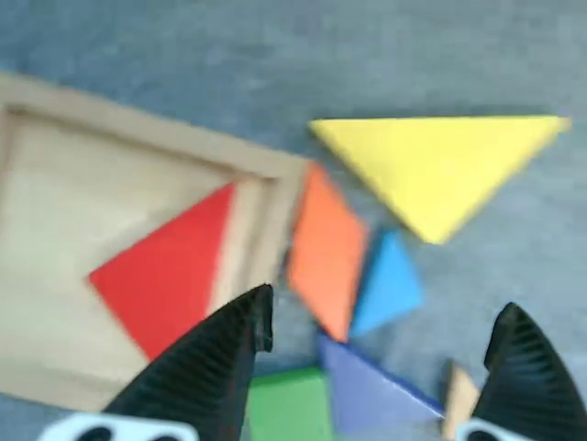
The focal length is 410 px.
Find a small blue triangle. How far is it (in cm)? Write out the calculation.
Location: (388, 285)
Edges: (361, 281), (421, 295)
Span in the image = sqrt((421 - 361)^2 + (295 - 281)^2) = 62 px
Physical span ≈ 2.5 cm
Distance = focal length * physical span / span in the image = 410 * 2.5 / 62 = 16.5 cm
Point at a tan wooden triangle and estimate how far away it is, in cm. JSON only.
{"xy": [458, 400], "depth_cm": 18.4}
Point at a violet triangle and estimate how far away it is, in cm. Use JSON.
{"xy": [371, 390], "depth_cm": 18.3}
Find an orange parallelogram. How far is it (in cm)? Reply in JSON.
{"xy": [326, 252], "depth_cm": 16.2}
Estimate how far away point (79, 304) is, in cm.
16.8
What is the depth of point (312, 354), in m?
0.18
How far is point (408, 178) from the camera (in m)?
0.16
